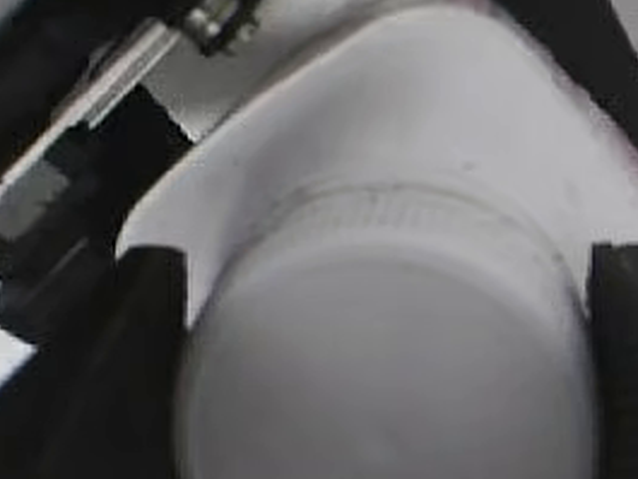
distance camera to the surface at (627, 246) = 12 cm
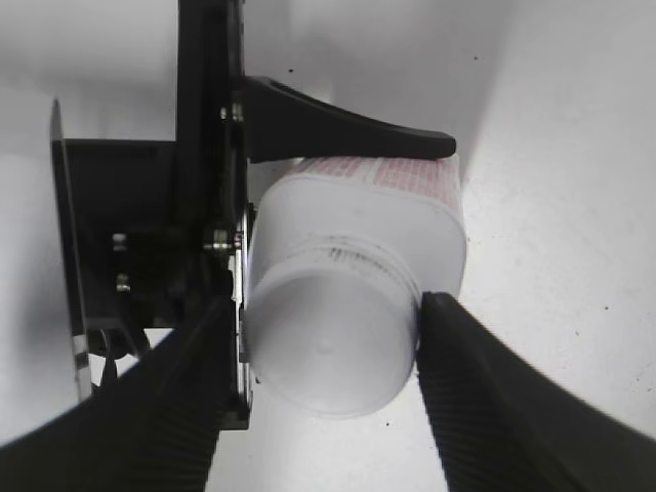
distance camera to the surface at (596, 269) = 22 cm
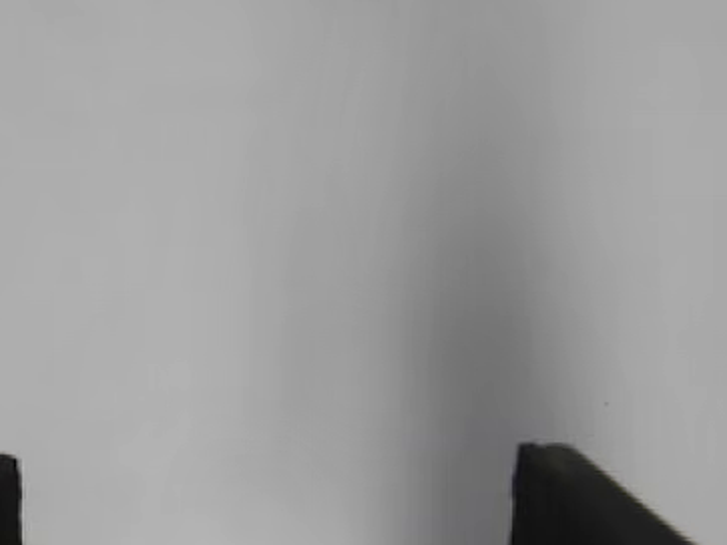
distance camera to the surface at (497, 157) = 40 cm
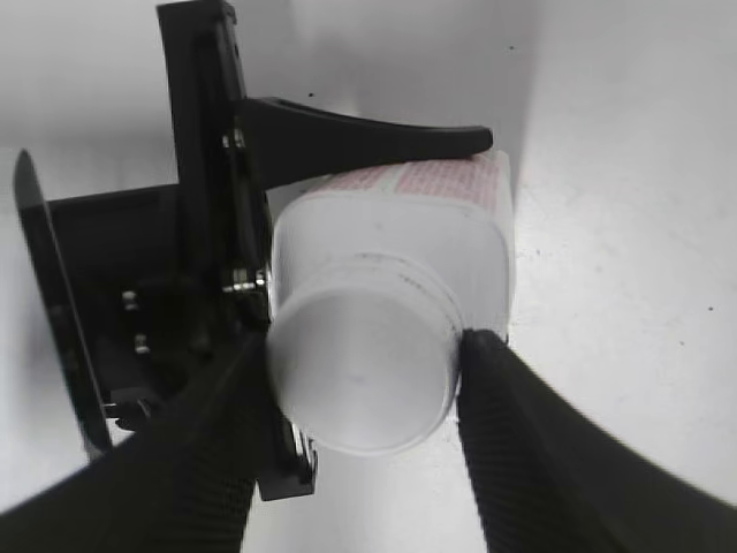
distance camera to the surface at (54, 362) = 10 cm
